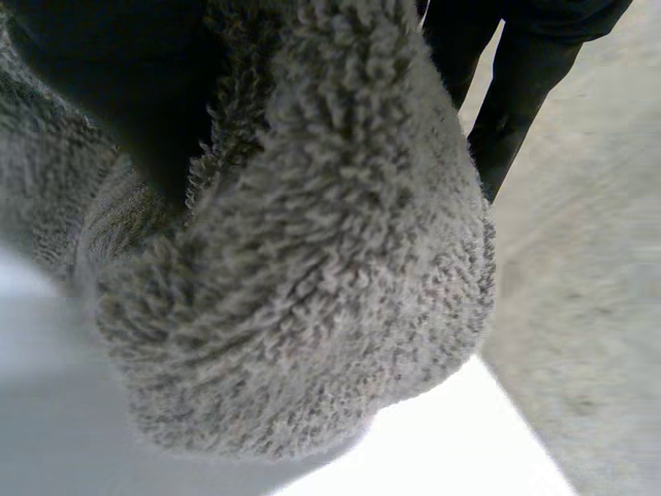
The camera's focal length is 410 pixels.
In this picture, how far from the camera is the spot at (504, 399)? Tell me briefly.
52.8 centimeters from the camera.
So how far away from us is the spot at (614, 410) in this picture? Answer in a sentence.
It's about 49.1 centimeters away.
From this vantage point, how far off is the spot at (542, 380)? Answer in a sentence.
I'd estimate 53.7 centimeters.
When you look at this photo, can you tell me which of the two, the spot at (507, 262) or the spot at (585, 444), is positioned farther away from the camera that took it? Tell me briefly.
the spot at (507, 262)
What's the range from the camera to the spot at (596, 137)? Answer in a sentence.
The depth is 56.1 centimeters.
i need the depth for the spot at (620, 148)
Tell me briefly.
Depth: 54.4 centimeters.
